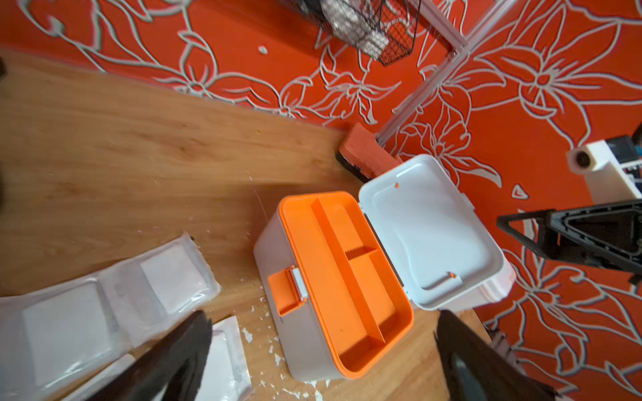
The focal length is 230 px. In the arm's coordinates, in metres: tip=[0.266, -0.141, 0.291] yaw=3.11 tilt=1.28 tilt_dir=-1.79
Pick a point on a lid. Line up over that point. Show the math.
Lid: pixel (442, 249)
Where the gripper would land: (206, 384)
Offset right in the image ≈ 0.294 m
Offset up in the image ≈ 0.167 m
Image right, in the arm's axes = (cos(yaw), sin(yaw)) = (cos(3.11), sin(3.11)) = (-1.000, 0.032)
Image up, in the arm's axes = (-sin(yaw), cos(yaw)) = (-0.032, -1.000)
Move = offset right * image right + offset up * image up = 0.294 * (-1.000, 0.032) + 0.167 * (-0.032, -1.000) = (-0.299, -0.158) m
New position = tip + move = (0.266, -0.141) + (-0.299, -0.158) = (-0.033, -0.299) m
Distance to move = sqrt((-0.299)^2 + (-0.158)^2) = 0.338 m
Already lined up (within 0.02 m)? 0.338 >= 0.02, so no
